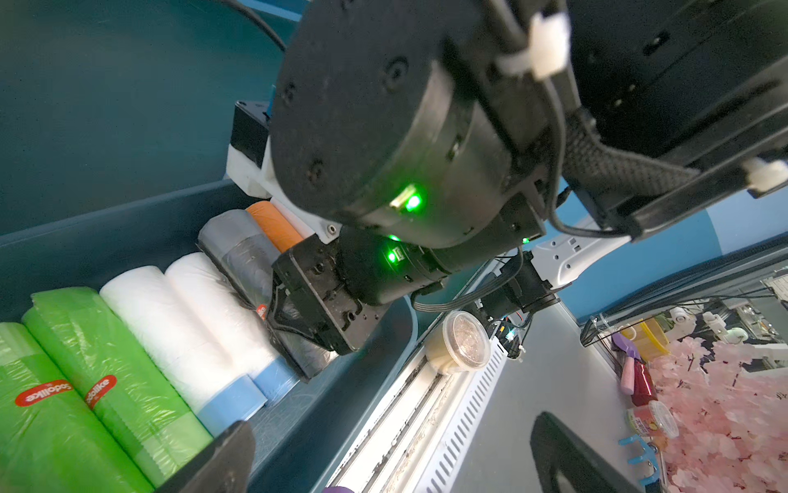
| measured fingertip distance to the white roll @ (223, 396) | 17.3 cm |
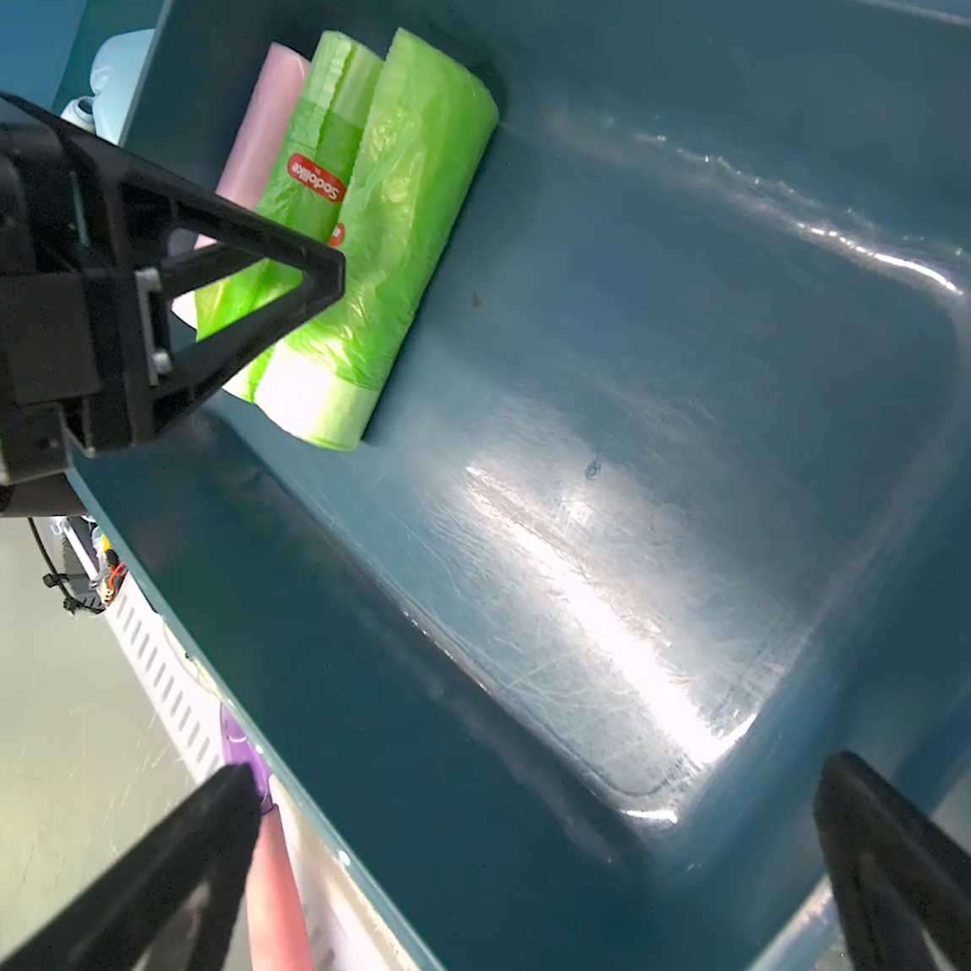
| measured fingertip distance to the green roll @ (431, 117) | 21.3 cm |
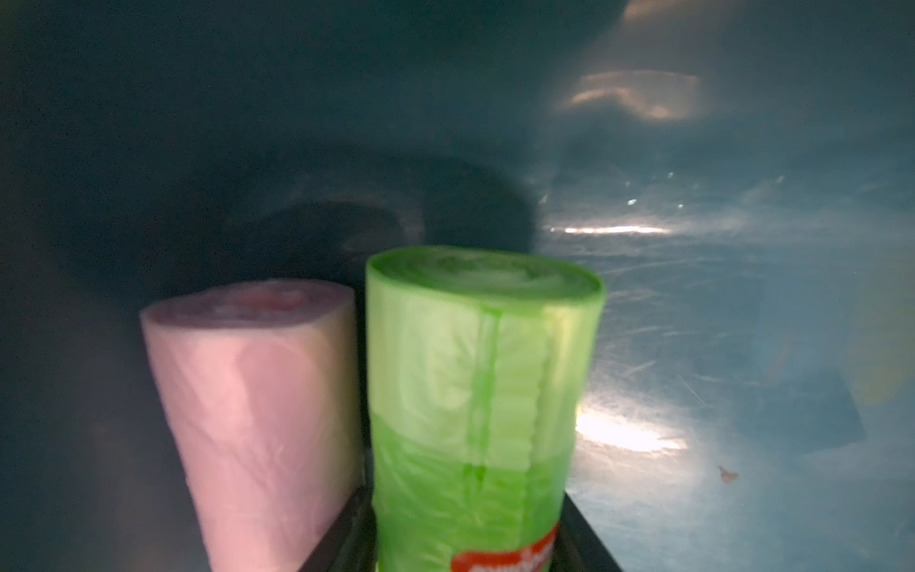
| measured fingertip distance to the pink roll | 6.6 cm |
